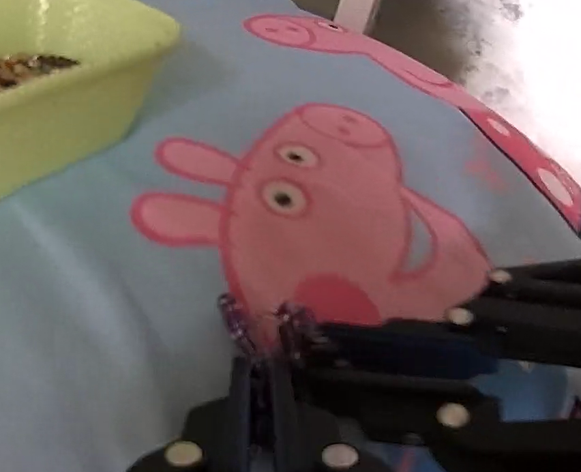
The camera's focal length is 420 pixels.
Tell me whether the spot at column 380, row 125 is closer to the camera than the spot at column 16, row 318.
Answer: No
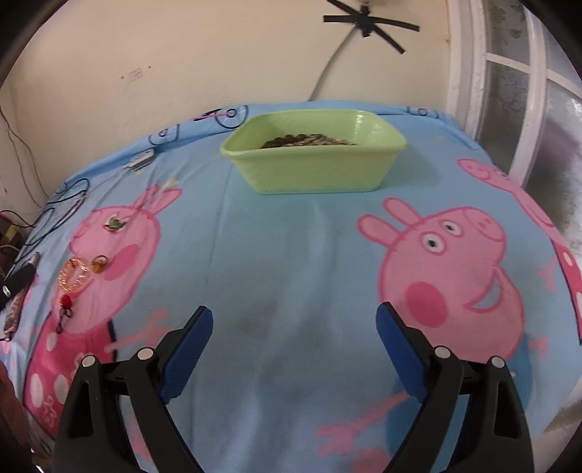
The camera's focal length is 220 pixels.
Tell me whether the spot at column 338, row 60 is closer to the camera than the spot at column 317, row 397.
Answer: No
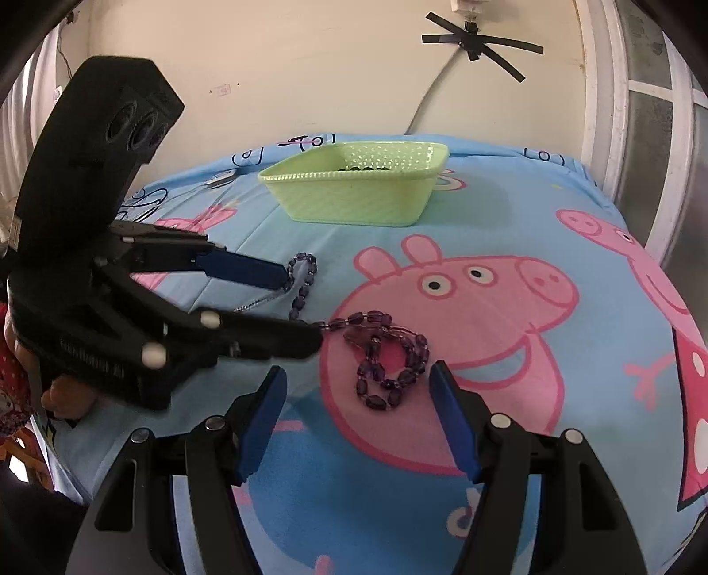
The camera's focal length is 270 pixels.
Tell me whether the spot at column 431, row 225 is closer to the camera than the spot at column 549, row 343.
Answer: No
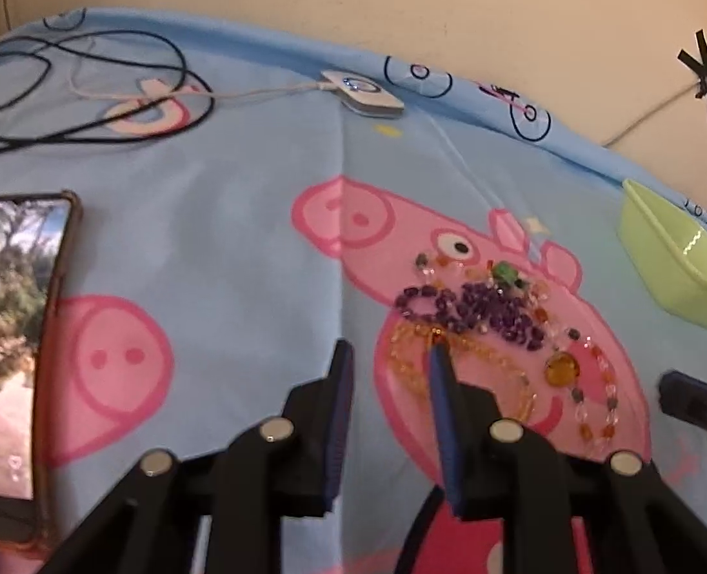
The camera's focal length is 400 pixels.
Tell me whether the spot at column 482, row 355 is closer to the camera than the spot at column 616, row 148.
Answer: Yes
